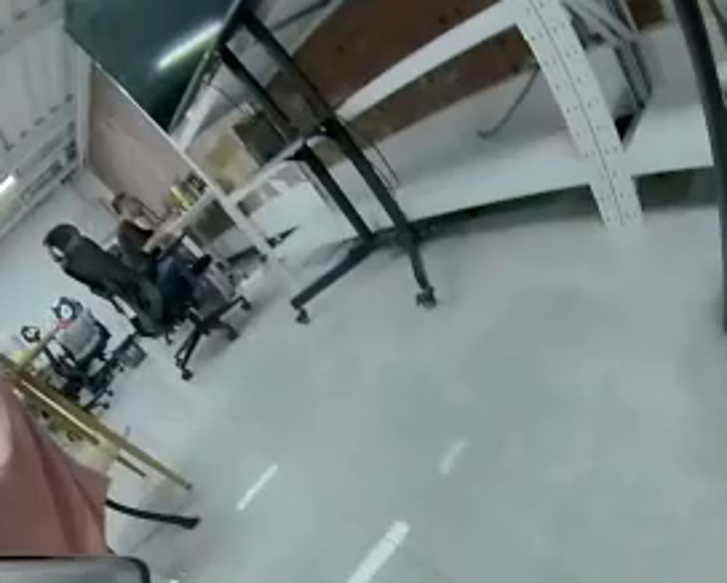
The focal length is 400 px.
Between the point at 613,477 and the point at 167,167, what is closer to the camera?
the point at 613,477

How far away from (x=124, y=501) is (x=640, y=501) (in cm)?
187.0

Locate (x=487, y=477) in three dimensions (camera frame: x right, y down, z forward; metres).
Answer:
(0.228, 0.317, 0.651)

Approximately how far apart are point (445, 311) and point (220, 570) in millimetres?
940

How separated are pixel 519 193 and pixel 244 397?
122.3cm

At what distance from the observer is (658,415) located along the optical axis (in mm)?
562

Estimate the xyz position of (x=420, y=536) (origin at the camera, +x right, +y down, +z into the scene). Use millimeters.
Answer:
(112, 419, 616)

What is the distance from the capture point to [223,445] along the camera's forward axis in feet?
4.326

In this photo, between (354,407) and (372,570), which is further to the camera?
(354,407)

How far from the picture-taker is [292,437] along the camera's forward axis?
110.2 centimetres

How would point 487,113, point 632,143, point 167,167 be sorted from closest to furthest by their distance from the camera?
point 632,143
point 487,113
point 167,167

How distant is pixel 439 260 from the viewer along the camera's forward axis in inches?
58.00

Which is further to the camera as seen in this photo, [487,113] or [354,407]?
[487,113]

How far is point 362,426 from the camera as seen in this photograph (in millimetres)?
964

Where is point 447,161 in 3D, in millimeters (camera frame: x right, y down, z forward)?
(355, -551, 1739)

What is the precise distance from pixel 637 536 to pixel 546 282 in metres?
0.681

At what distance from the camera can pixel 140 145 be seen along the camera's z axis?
3927mm

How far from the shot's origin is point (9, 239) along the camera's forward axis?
420.9cm

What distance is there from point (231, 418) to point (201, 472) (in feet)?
0.844

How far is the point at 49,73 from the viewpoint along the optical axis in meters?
3.236

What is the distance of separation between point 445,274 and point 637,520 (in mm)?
986

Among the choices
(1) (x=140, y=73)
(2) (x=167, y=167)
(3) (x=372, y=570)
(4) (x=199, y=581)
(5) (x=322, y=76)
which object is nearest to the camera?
(3) (x=372, y=570)

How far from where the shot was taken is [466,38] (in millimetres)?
963
